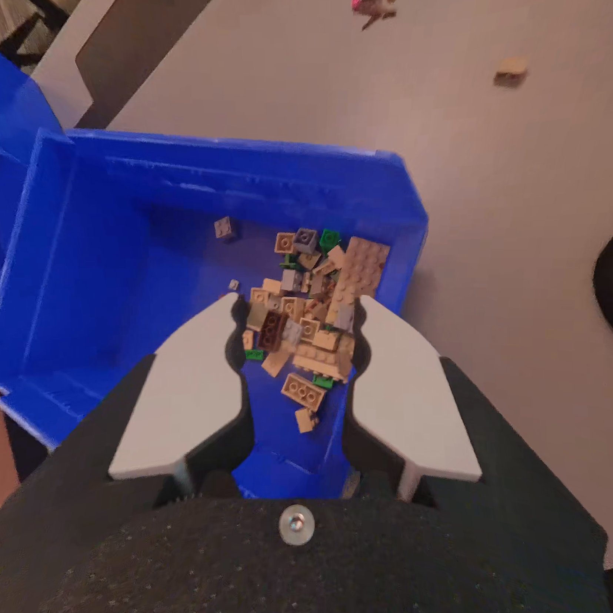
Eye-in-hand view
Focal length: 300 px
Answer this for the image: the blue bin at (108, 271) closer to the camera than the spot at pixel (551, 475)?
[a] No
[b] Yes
a
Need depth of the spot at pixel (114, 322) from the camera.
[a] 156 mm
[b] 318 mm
b
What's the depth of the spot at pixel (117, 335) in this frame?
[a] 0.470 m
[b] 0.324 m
b
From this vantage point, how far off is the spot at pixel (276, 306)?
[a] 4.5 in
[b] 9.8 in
b
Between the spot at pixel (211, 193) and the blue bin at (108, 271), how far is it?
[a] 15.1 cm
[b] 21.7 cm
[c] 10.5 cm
a
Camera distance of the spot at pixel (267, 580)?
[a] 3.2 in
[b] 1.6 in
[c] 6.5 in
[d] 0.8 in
b
